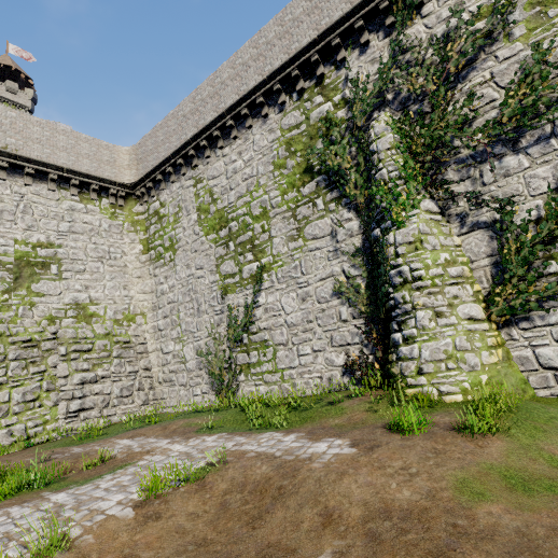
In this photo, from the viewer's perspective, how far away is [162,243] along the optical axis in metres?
19.8

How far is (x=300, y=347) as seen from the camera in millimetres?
13328

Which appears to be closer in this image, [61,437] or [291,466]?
[291,466]

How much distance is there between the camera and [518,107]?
8.62 meters

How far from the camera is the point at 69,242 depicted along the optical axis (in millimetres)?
18340

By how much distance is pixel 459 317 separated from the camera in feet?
29.3

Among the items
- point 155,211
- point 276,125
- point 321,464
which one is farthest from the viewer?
point 155,211

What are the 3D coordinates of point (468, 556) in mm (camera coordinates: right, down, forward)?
(2048, 2977, 3733)

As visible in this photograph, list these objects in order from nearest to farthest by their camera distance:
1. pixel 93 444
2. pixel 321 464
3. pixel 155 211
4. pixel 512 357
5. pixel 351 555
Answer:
pixel 351 555, pixel 321 464, pixel 512 357, pixel 93 444, pixel 155 211

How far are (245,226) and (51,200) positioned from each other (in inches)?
413

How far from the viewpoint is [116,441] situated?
11811 mm

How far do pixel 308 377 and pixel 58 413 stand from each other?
35.3 ft

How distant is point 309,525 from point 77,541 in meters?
3.51

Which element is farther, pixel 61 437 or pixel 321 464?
pixel 61 437

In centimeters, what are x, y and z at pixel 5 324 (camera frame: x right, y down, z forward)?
(-1148, 187, 1552)

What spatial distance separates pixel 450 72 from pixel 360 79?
3256 mm

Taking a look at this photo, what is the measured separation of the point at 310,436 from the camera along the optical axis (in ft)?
26.3

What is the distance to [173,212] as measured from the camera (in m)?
19.2

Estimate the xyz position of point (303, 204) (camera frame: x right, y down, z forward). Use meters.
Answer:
(1.00, -3.02, 13.57)

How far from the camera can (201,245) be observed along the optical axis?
17485mm

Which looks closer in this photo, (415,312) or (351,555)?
(351,555)

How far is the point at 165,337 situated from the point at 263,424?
10.1 meters

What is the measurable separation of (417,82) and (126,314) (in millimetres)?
17666
